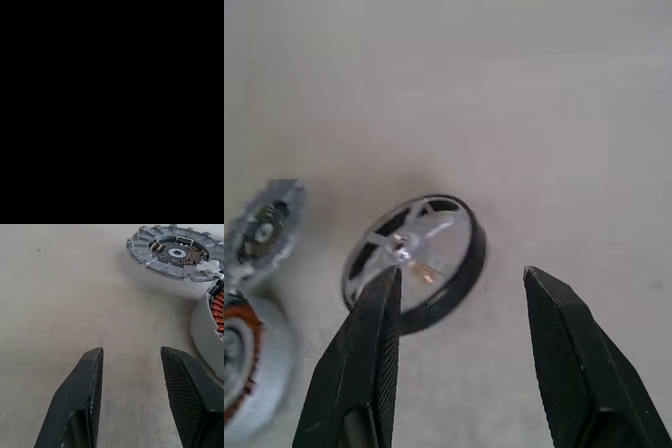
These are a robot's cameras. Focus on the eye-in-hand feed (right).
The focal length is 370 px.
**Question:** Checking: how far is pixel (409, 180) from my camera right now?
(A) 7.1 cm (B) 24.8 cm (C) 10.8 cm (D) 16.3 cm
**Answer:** B

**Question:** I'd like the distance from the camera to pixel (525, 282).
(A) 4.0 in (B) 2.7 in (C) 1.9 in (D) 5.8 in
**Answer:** A

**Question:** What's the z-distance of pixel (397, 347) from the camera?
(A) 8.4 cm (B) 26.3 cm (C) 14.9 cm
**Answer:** A

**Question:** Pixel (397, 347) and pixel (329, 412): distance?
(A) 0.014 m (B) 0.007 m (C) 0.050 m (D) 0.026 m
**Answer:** D

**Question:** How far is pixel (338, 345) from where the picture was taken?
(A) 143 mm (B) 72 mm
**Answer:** B

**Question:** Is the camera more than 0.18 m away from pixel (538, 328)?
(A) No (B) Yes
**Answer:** A

